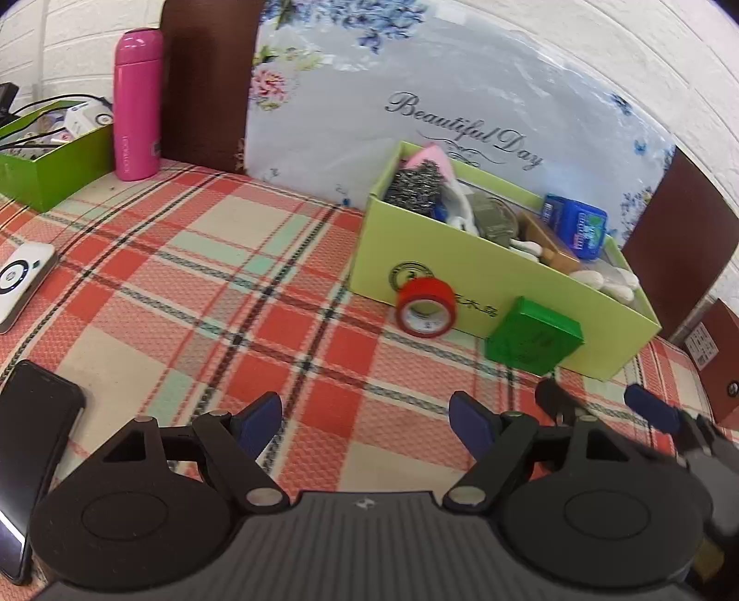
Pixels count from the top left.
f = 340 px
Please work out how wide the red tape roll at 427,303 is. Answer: 4.3 cm.
